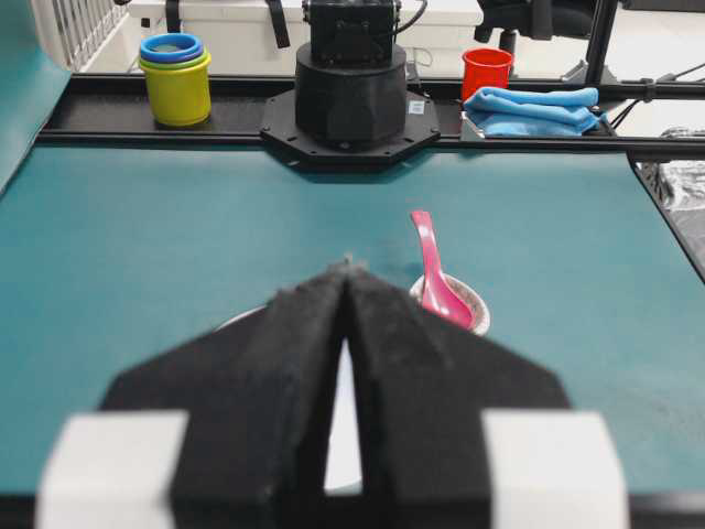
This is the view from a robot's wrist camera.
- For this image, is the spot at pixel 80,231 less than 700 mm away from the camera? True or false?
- true
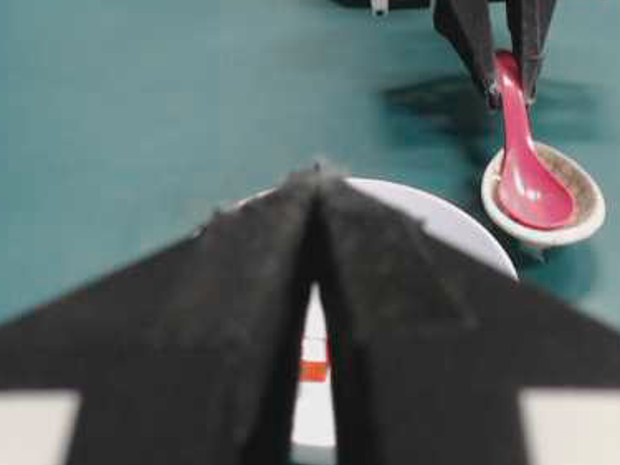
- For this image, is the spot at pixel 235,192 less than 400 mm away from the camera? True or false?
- false
